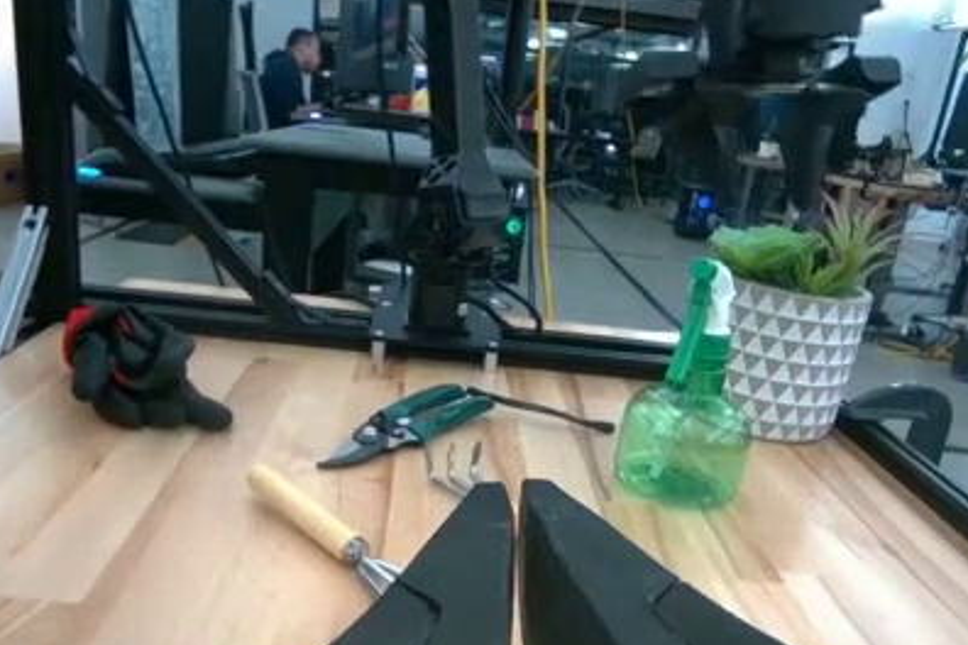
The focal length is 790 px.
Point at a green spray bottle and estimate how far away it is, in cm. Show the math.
Location: (683, 445)
Edge pixels: (669, 504), (727, 270)
Apparent size = sqrt((727 - 669)^2 + (504 - 270)^2) = 241 px
True size: about 15.6 cm
Depth = focal length * true size / apparent size = 790 * 15.6 / 241 = 51.1 cm
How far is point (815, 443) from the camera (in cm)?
66.4
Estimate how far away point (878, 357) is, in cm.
416.7
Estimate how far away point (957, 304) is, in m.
4.704
